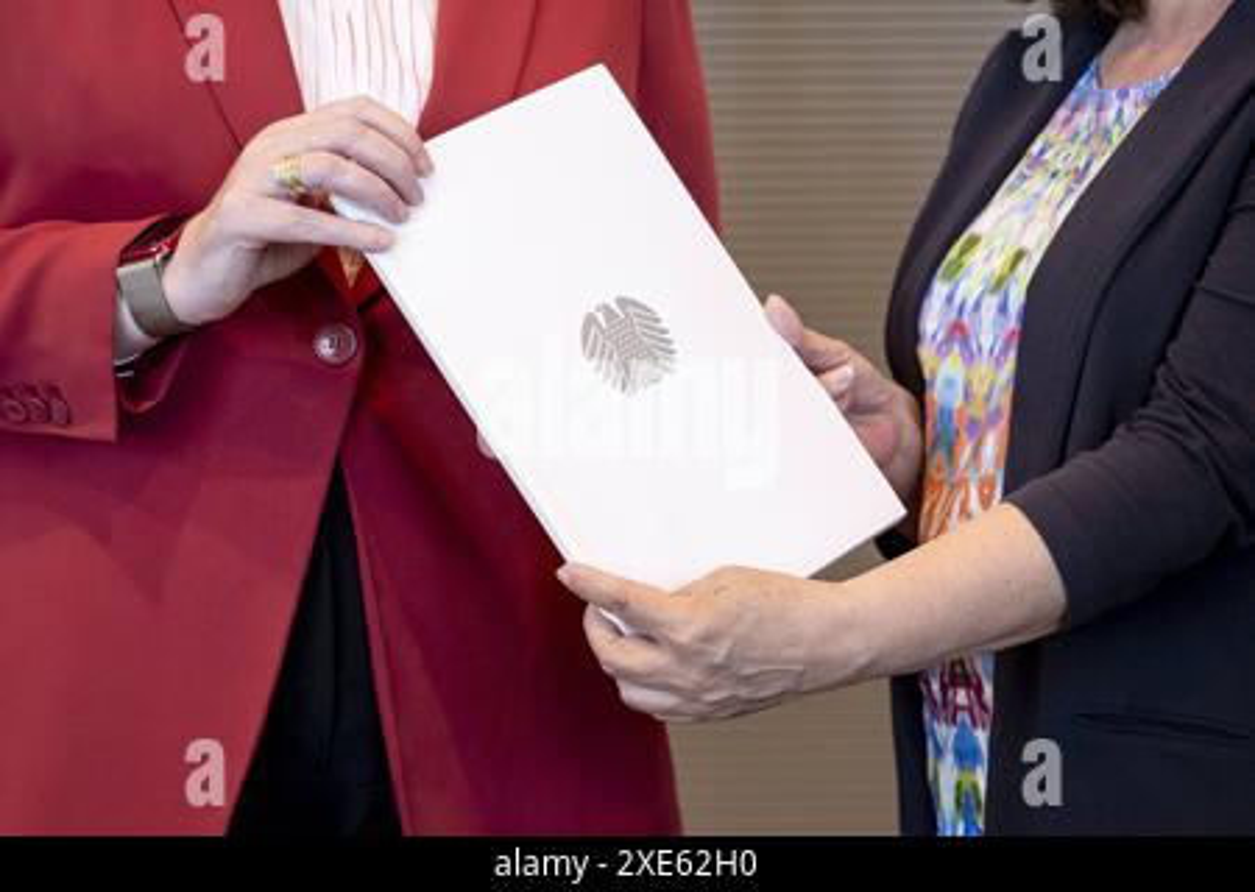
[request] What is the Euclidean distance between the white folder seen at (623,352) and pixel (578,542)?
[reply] 0.11 m
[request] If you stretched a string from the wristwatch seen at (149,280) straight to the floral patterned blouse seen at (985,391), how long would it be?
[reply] 0.51 m
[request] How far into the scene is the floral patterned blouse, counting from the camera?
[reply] 1.65 m
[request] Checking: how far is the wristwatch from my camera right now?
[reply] 1.52 m
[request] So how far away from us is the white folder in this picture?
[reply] 1.51 m
